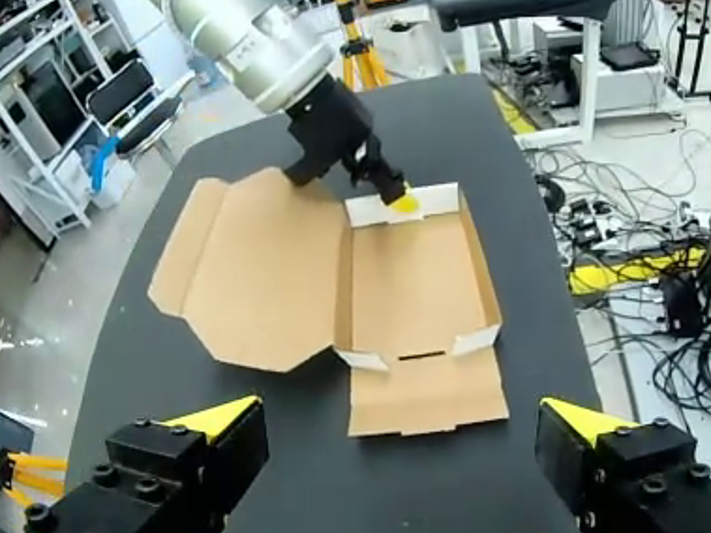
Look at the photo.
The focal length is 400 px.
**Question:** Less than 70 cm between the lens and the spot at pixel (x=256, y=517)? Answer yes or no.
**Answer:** yes

